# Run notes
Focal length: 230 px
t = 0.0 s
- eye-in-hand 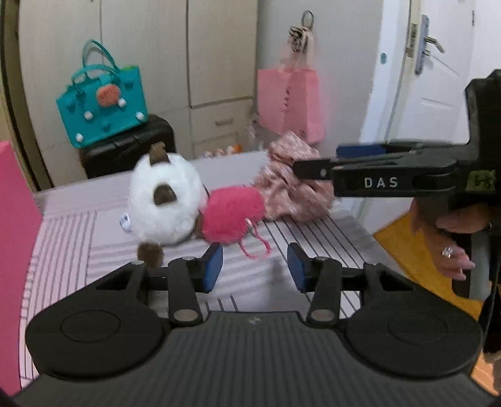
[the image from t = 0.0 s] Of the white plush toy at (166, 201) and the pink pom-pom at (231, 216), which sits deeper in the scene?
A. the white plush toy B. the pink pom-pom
B.
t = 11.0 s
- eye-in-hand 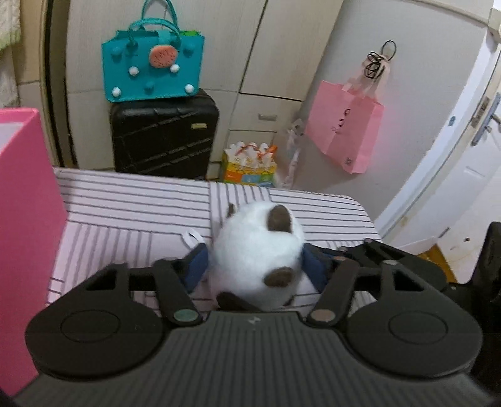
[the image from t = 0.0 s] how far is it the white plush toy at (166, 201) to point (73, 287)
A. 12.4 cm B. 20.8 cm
A.
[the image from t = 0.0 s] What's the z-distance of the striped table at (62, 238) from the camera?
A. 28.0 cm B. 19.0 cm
B.
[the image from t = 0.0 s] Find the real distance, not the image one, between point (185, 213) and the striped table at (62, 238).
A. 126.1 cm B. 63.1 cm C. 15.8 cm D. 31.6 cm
C.
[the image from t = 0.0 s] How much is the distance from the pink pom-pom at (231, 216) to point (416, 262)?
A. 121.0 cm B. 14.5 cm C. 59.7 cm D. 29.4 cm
A.
